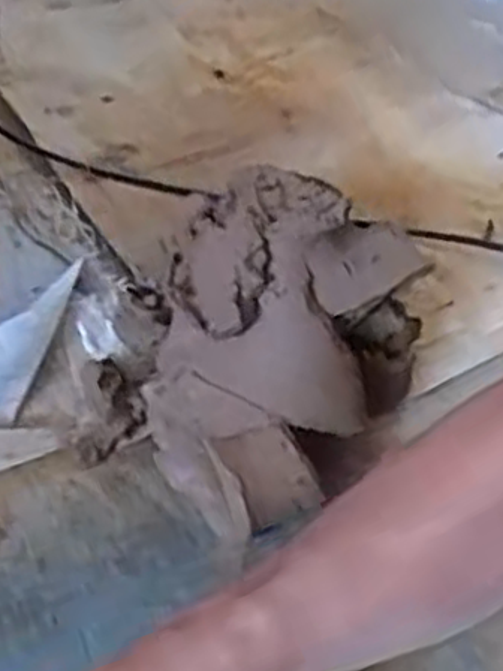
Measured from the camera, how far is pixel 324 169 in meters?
0.879

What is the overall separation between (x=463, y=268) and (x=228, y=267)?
281mm

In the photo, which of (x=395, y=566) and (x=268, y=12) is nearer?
(x=395, y=566)

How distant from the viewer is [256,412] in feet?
1.915

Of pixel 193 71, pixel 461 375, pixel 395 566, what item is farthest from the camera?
pixel 193 71

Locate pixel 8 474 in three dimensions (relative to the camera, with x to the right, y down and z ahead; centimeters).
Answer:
(-14.9, 8.5, 60.1)

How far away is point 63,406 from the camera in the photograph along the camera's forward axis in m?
0.649

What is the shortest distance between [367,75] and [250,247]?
1.716 feet

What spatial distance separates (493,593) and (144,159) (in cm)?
58.6

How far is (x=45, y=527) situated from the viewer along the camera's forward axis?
57.5cm

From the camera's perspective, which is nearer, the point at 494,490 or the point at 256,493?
the point at 494,490

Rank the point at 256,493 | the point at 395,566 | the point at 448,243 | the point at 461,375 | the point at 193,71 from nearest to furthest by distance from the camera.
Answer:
the point at 395,566, the point at 256,493, the point at 461,375, the point at 448,243, the point at 193,71

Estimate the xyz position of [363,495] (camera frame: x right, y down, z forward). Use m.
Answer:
(0.044, 0.063, 0.392)

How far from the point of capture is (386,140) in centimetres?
94.3

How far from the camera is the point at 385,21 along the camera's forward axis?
1.161 m

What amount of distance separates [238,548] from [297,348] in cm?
12.3

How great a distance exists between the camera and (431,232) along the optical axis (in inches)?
32.94

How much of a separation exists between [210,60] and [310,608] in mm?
762

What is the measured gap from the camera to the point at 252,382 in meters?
0.588

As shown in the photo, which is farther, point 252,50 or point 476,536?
point 252,50

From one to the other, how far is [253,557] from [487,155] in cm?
52.3

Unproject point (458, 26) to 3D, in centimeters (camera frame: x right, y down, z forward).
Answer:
(24.9, -37.1, 118.2)

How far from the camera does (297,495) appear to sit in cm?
57.2
